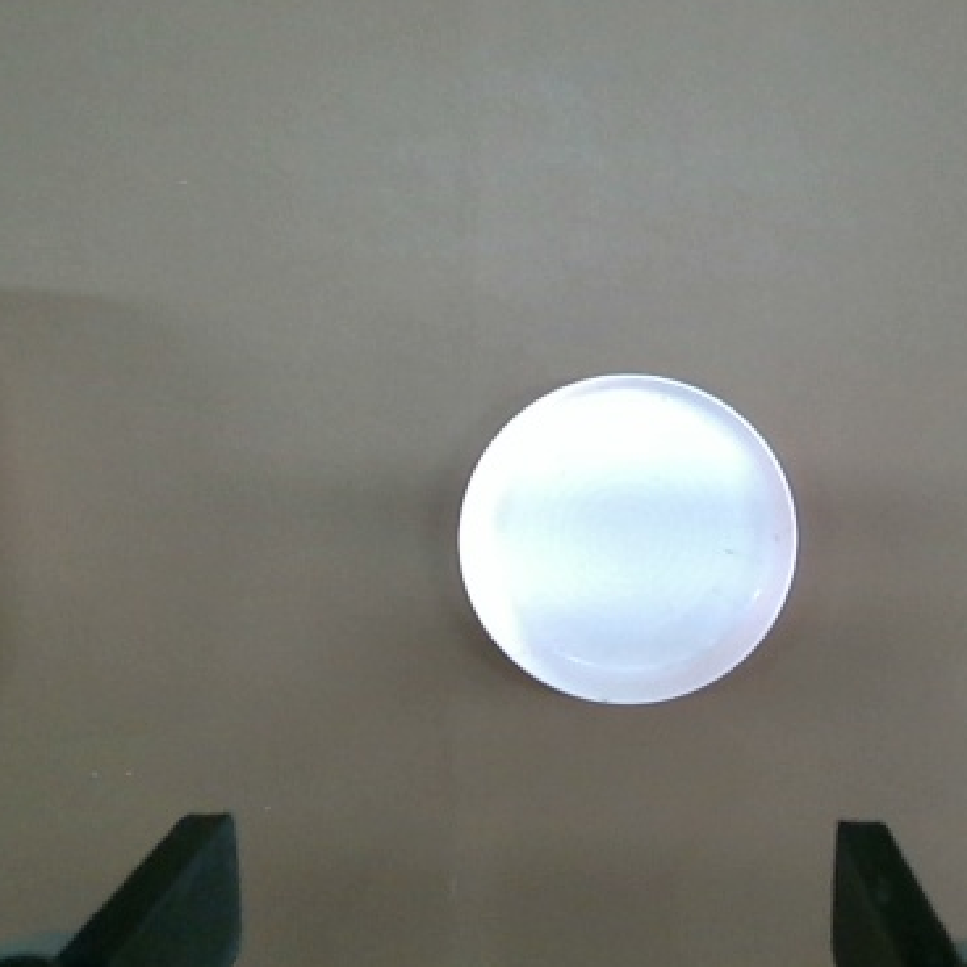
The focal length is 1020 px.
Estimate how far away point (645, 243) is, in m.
0.551
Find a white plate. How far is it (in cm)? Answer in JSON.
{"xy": [626, 511], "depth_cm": 57.0}
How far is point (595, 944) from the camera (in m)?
0.615
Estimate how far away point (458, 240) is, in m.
0.549
